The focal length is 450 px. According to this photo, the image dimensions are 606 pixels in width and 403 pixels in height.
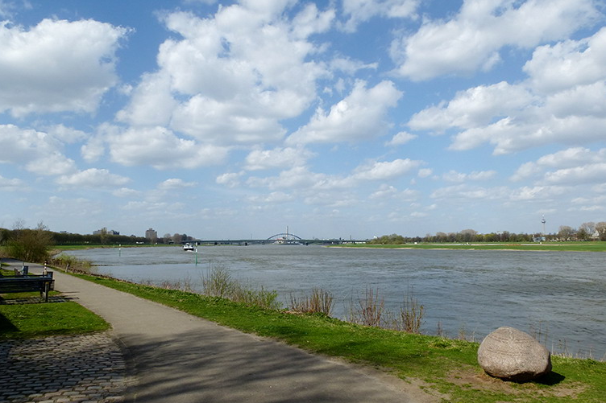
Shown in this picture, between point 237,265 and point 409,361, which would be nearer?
point 409,361

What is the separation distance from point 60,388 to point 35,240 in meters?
44.8

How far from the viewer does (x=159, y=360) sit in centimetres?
817

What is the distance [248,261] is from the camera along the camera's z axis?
69217 mm

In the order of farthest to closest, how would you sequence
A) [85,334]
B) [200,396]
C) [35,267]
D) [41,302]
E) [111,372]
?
[35,267] > [41,302] > [85,334] > [111,372] > [200,396]

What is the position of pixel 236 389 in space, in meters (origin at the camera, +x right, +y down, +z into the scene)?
(-0.97, 2.74, 6.52)

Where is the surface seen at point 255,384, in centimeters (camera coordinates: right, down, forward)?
(-71, 278, 680)

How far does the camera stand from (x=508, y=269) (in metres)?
51.0

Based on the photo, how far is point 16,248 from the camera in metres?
46.3

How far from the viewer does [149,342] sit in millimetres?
9777

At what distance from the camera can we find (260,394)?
249 inches

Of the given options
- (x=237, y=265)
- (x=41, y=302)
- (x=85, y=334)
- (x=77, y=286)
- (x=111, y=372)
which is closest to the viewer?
(x=111, y=372)

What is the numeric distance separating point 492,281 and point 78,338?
3308 centimetres

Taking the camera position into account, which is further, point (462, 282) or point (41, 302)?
point (462, 282)

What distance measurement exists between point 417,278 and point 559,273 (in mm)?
15473

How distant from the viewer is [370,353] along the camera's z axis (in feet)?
29.1

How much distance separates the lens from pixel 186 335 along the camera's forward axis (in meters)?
10.5

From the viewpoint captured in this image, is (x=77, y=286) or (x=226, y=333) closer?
(x=226, y=333)

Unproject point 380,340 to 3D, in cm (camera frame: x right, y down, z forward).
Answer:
(180, 322, 1033)

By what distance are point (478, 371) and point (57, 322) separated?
10.5 meters

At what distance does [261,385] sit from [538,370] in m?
4.23

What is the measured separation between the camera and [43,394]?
20.8ft

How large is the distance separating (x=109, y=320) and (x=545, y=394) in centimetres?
1080
